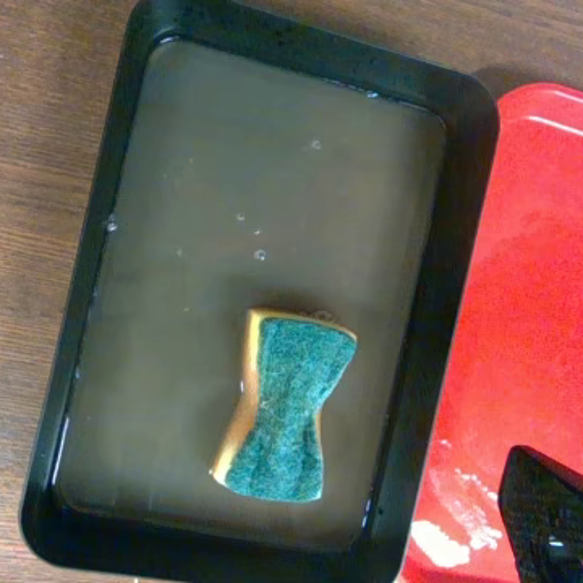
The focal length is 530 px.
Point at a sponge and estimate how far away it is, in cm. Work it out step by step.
Position in the image: (300, 348)
Edges: (263, 497), (305, 316)
Size in the image = √((305 - 263)² + (497 - 316)²) = 186 px
True size ≈ 9.1 cm
Distance = focal length · true size / size in the image = 530 · 9.1 / 186 = 25.9 cm
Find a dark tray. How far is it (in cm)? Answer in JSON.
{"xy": [80, 540], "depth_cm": 25.5}
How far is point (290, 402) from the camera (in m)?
0.259
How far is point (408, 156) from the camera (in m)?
0.296
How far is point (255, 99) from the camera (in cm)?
28.2
